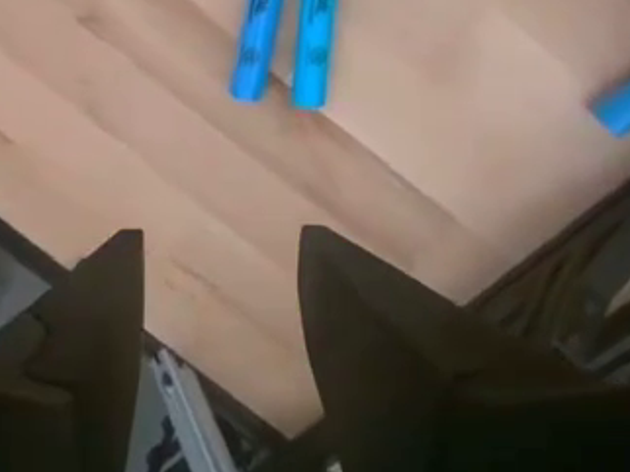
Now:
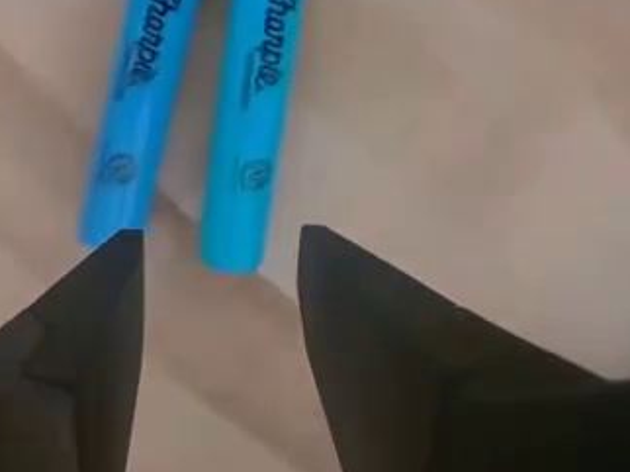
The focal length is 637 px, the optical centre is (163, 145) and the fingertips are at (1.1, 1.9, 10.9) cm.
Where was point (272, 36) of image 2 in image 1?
out of view
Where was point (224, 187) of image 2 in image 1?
[303, 63]
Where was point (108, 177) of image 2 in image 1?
[244, 61]
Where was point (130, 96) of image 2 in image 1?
[255, 19]
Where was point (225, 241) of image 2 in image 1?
[305, 93]
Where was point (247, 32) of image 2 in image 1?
out of view
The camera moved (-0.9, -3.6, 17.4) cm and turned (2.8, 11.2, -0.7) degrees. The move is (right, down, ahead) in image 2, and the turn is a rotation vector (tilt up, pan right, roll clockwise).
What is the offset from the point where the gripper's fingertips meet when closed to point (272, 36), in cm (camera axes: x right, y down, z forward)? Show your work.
In image 1: out of view, so can't triangulate
Depth ≈ 14.6 cm
Right of the camera = (x - centre x) × depth / focal length = (272 - 163) × 14.6 / 637 = 2.5 cm
Down from the camera = (y - centre y) × depth / focal length = (36 - 145) × 14.6 / 637 = -2.5 cm
Offset = (right, down, depth) - fingertips = (2.5, -2.5, 14.6) - (1.1, 1.9, 10.9) = (1.4, -4.4, 3.7) cm
Is that point where the fingertips would close? no
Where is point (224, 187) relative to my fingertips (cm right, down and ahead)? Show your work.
In image 1: (303, 63)
Lens distortion: small
With the camera's turn undone = (303, 63) rotated by (-2.8, -11.2, 0.7) degrees = (177, 97)
Parallax in y = 97 - 187 = -90 px
Pixels from centre = 97 - 145 = -48 px
Depth = (focal length × move down - pixels from centre × move ahead) / parallax = (637 × (-3.6) - (-48) × 17.4) / (-90) = (-2293.2 - (-835.2)) / (-90) = -1458 / (-90) = 16.2 cm
Right of the camera = (x - centre x) × depth / focal length = (224 - 163) × 16.2 / 637 = 1.6 cm
Down from the camera = (y - centre y) × depth / focal length = (187 - 145) × 16.2 / 637 = 1.1 cm
Offset = (right, down, depth) - fingertips = (1.6, 1.1, 16.2) - (1.1, 1.9, 10.9) = (0.5, -0.8, 5.3) cm
Is that point where the fingertips would close? no
